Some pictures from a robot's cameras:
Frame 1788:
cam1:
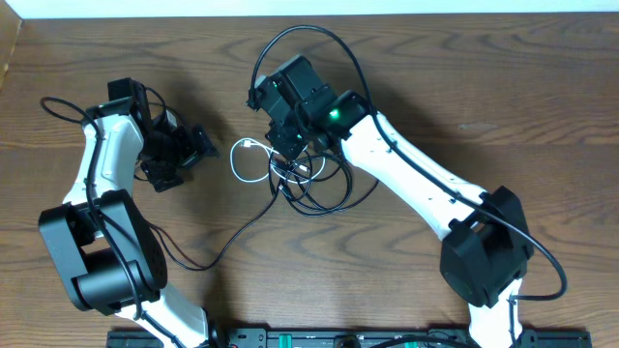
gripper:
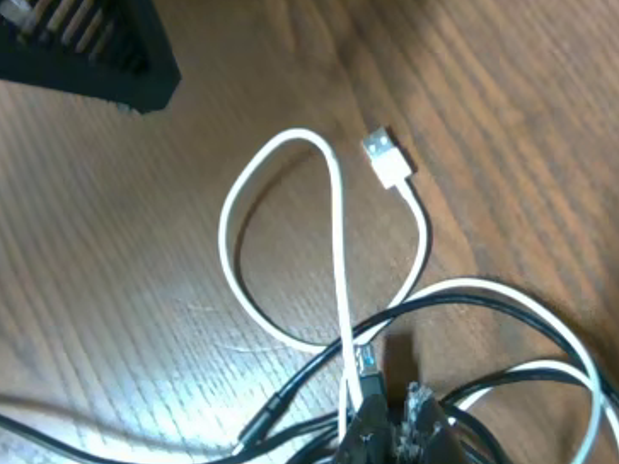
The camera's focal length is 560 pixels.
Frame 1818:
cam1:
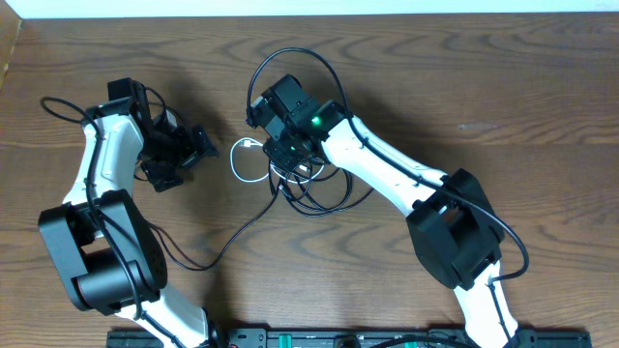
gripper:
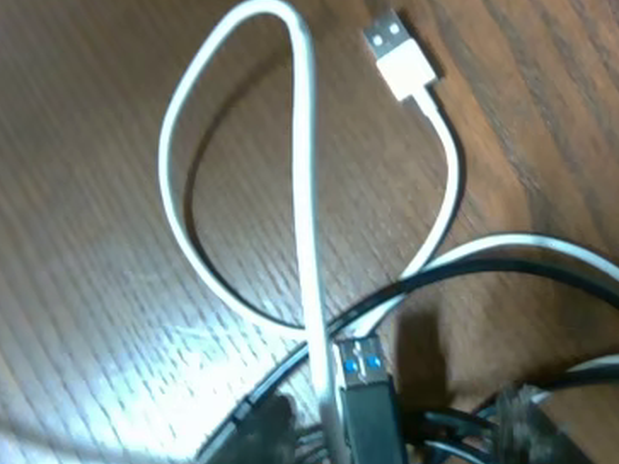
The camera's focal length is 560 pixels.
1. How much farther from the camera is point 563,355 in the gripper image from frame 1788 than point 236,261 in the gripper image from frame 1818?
4.0 centimetres
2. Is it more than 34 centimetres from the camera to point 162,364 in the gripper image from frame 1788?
No
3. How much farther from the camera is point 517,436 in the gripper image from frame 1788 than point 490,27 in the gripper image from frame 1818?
5.5 centimetres
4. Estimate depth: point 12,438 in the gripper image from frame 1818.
19.9 centimetres
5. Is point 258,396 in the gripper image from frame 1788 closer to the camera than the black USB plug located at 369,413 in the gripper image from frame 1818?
No
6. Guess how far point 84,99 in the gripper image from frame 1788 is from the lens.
29.2 centimetres
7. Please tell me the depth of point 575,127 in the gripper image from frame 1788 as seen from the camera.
23.7 centimetres
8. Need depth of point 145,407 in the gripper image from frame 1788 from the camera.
25.8 centimetres
